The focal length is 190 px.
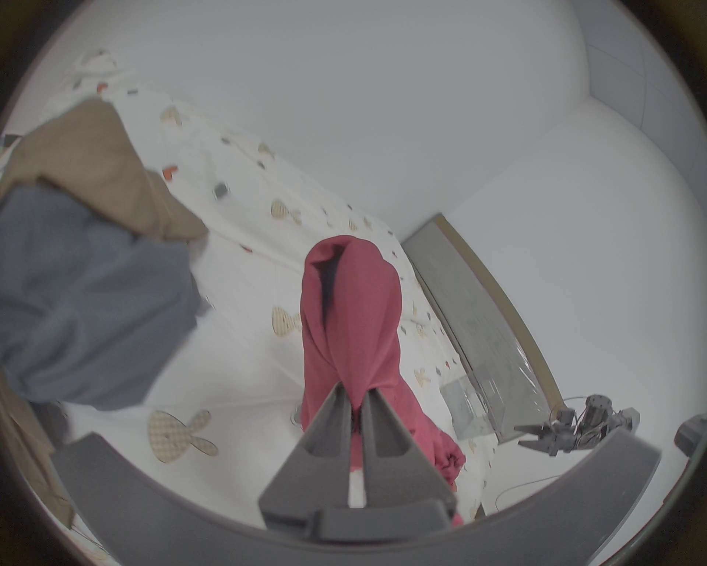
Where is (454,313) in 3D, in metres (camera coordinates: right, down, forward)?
(0.624, 0.181, 1.088)

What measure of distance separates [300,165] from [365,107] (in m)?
0.375

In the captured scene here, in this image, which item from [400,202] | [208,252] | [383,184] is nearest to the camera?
[208,252]

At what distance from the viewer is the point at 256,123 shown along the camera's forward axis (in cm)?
53.4

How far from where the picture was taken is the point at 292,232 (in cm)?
43.9

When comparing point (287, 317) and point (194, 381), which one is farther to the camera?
point (287, 317)

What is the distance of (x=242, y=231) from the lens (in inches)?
14.95

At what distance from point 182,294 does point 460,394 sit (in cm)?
75.5

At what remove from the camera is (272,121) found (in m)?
0.549

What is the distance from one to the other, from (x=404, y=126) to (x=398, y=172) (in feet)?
0.813

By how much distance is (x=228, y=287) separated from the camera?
0.976 ft

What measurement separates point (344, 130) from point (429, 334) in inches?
38.81

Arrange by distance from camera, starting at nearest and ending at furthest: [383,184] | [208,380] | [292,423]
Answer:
[208,380]
[292,423]
[383,184]

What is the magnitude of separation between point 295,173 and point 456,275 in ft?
3.496

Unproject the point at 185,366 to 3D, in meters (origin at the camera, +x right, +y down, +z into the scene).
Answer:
(-0.214, 0.105, 0.182)

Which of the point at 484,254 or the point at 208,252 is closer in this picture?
the point at 208,252

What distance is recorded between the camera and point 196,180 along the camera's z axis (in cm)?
32.1

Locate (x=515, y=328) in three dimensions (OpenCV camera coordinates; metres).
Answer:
(0.901, 0.247, 0.849)

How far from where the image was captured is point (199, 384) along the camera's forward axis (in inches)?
7.22

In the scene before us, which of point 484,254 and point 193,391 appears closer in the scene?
point 193,391

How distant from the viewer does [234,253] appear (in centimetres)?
34.8

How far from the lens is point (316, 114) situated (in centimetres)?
58.5

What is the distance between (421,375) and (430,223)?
3.669 ft
